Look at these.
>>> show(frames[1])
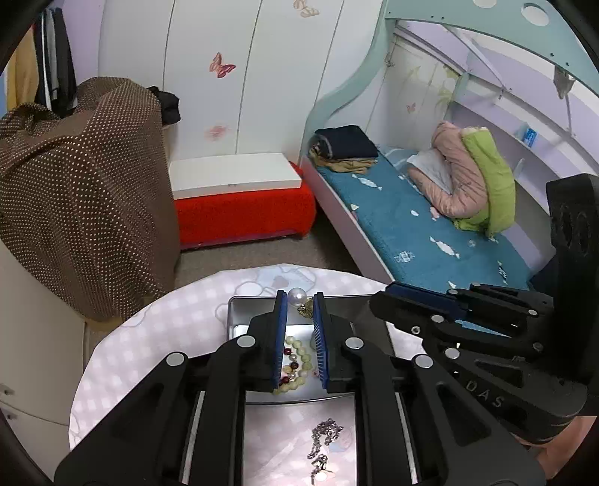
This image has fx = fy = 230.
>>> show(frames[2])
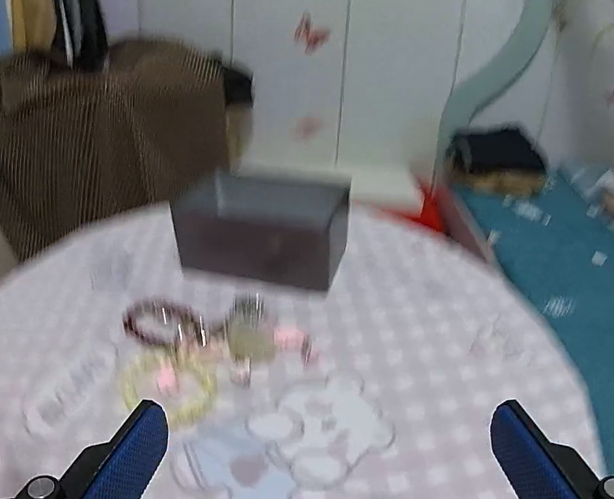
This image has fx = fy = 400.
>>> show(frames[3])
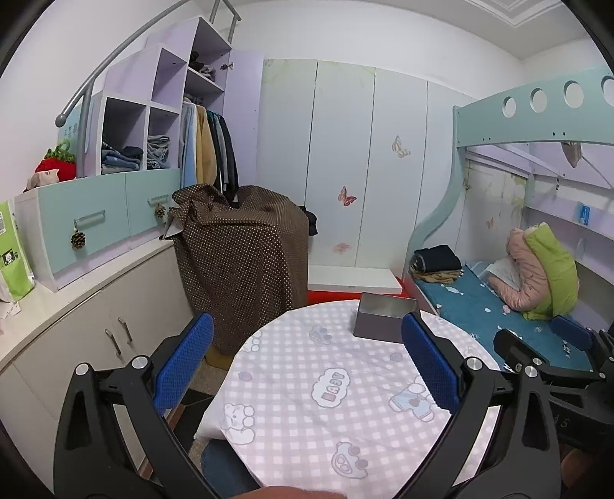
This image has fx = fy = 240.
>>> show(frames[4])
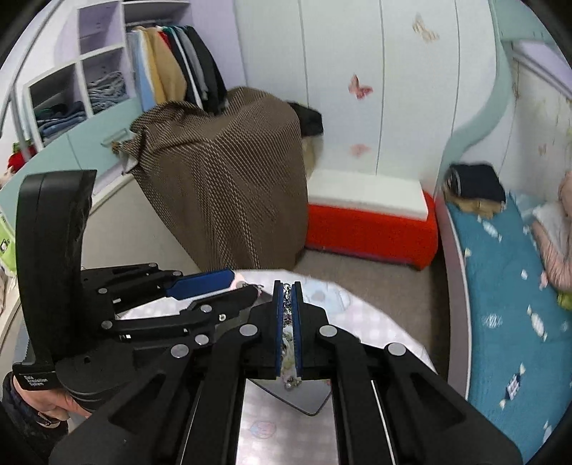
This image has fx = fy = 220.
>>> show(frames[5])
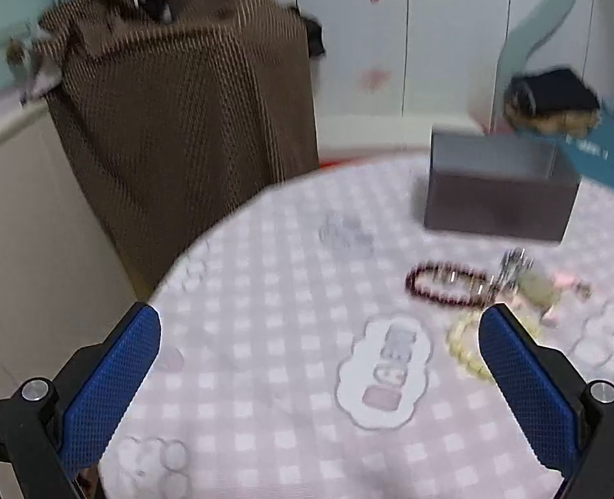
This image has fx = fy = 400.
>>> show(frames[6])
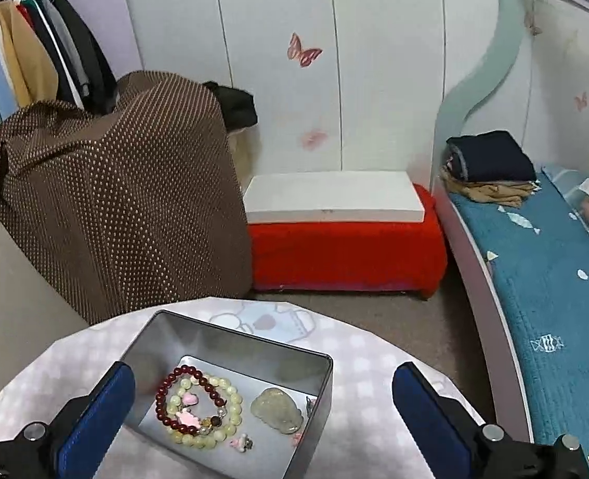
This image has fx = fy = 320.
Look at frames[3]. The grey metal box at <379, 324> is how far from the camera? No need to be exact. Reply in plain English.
Maybe 47 cm.

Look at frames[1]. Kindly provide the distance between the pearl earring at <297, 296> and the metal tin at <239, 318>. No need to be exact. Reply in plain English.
11 cm or so.

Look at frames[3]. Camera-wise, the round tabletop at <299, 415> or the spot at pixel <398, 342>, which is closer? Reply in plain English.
Going with the round tabletop at <299, 415>.

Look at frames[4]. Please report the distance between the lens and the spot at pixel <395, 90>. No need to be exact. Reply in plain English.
Its depth is about 82 cm.

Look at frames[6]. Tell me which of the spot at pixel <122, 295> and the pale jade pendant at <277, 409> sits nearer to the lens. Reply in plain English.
It's the pale jade pendant at <277, 409>.

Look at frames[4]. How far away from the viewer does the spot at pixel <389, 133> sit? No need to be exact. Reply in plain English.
98 cm from the camera.

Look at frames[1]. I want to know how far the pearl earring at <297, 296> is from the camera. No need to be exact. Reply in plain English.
Looks like 13 cm.

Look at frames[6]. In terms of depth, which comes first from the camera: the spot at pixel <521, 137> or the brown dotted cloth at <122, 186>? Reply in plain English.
That would be the brown dotted cloth at <122, 186>.

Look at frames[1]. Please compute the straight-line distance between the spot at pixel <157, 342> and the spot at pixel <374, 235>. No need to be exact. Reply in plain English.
Just about 79 cm.

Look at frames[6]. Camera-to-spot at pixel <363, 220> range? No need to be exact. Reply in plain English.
104 cm, roughly.

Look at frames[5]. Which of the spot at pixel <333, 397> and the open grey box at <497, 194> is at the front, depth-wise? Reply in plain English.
The spot at pixel <333, 397> sits closer.

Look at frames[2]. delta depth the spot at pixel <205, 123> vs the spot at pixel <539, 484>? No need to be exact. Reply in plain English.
91 cm.

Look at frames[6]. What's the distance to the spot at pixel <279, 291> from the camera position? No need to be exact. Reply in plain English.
It's roughly 128 cm from the lens.

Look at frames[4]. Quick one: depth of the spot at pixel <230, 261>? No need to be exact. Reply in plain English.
I'd say 74 cm.

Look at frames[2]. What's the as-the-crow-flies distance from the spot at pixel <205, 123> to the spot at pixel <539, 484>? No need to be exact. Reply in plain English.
They're about 103 cm apart.

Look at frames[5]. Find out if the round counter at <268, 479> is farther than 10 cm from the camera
yes

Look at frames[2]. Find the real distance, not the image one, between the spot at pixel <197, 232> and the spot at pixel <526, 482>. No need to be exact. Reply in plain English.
Somewhere around 31 cm.

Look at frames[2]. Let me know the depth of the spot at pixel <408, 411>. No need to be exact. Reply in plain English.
That's 24 cm.

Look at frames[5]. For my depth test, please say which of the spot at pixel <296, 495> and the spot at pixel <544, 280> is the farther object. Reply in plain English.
The spot at pixel <544, 280> is farther.

